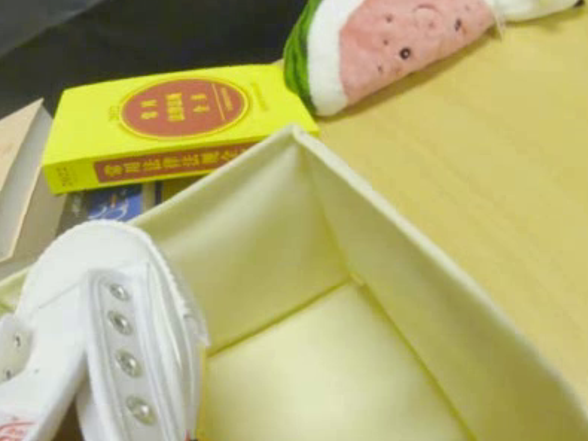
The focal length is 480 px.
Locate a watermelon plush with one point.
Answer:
(398, 30)

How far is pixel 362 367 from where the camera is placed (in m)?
0.301

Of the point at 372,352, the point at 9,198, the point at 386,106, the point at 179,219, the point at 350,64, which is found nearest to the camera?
the point at 179,219

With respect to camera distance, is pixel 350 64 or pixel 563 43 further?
pixel 563 43

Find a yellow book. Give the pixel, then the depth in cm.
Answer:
[174, 121], 44.6 cm

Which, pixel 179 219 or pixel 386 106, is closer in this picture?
pixel 179 219

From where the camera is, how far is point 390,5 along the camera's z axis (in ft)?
1.505

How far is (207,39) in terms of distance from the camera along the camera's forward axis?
67.9 cm

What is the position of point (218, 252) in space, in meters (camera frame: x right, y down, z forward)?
(-0.043, 0.021, 0.269)

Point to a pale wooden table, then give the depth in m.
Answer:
(569, 288), 0.293 m

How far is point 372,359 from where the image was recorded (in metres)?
0.302

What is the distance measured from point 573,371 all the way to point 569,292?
6.7cm

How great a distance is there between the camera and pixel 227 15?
668 millimetres

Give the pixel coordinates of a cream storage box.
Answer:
(419, 344)

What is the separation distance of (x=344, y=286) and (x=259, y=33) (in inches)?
21.02

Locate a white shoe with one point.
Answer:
[101, 361]

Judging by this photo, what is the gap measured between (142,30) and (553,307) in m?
0.649

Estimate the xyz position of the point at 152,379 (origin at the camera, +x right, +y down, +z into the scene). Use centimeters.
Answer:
(-3.9, 5.3, 12.8)

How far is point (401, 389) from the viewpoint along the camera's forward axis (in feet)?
0.915

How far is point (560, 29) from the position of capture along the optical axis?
55.1 cm

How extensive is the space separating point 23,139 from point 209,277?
1.067 ft

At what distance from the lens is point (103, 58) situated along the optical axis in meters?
0.631
